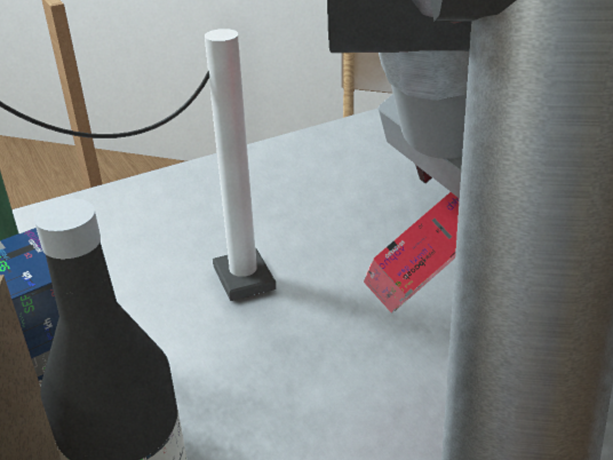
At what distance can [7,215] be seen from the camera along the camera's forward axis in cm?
67.7

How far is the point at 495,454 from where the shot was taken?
0.338 metres

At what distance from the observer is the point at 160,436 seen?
444mm

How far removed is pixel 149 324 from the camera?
768 millimetres

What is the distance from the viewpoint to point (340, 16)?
1.257 ft

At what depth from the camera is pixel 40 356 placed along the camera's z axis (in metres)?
0.546

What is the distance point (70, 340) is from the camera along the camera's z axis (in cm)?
40.6

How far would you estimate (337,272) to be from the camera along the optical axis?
2.728ft
